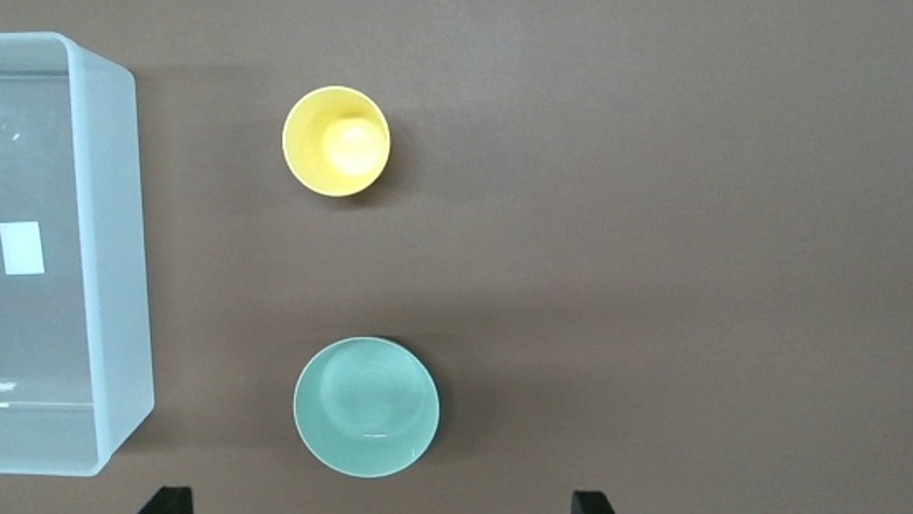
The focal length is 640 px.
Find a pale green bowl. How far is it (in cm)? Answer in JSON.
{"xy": [367, 400], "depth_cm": 56.9}
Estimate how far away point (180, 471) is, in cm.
58.7
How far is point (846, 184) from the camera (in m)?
0.522
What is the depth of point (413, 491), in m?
0.579
